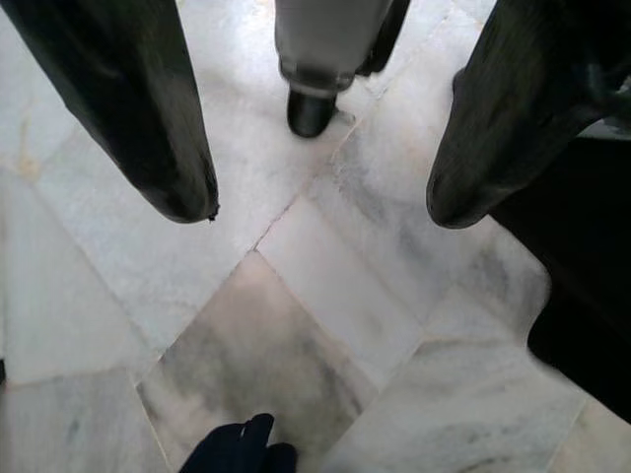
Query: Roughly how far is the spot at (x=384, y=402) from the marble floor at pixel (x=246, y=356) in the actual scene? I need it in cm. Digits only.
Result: 23.4
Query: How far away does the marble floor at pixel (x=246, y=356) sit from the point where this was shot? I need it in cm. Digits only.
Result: 62.0
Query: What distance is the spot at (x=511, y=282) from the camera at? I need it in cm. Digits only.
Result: 64.2
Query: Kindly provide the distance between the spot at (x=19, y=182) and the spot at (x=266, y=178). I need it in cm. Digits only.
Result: 37.7
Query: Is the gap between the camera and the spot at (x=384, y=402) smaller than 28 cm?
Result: no
